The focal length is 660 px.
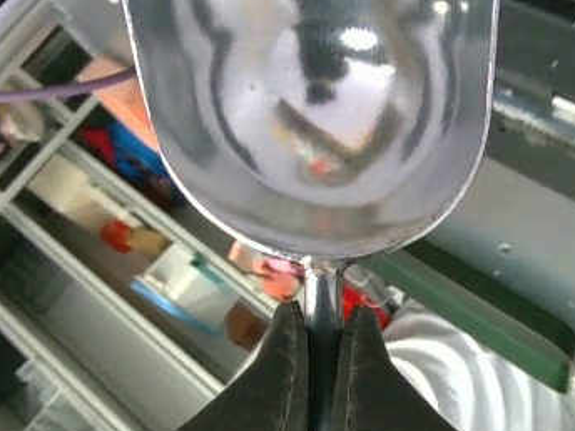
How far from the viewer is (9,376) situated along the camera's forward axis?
8.533 feet

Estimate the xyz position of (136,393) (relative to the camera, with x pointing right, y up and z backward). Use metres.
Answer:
(-0.529, -0.630, -2.374)

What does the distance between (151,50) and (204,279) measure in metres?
2.25

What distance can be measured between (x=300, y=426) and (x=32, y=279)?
299.2 centimetres

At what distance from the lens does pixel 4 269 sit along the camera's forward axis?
9.628 feet

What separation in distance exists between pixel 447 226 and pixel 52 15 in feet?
1.84

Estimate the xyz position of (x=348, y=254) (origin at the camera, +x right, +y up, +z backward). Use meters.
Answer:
(0.011, -0.007, -0.117)

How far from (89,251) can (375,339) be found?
2.71 metres

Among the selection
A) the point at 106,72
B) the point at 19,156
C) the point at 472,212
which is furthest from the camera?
the point at 19,156

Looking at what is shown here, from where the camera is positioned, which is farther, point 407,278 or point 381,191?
point 407,278

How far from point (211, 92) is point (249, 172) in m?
0.01

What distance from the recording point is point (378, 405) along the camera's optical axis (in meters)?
0.09

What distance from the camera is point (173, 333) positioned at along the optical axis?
232.6cm

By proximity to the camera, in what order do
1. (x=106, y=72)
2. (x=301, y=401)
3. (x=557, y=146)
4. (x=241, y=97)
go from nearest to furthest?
1. (x=301, y=401)
2. (x=241, y=97)
3. (x=557, y=146)
4. (x=106, y=72)

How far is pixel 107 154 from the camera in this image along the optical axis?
9.021 feet

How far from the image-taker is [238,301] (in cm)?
226.3

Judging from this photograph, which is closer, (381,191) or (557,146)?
(381,191)

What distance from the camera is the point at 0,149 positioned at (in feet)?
8.16

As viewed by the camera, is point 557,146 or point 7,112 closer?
point 557,146

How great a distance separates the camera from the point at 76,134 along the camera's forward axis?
2.78 meters

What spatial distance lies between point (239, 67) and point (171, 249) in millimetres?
2339

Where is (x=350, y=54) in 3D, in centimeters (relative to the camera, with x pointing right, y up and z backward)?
(1.0, 2.6, -10.8)

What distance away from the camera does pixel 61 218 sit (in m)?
2.82
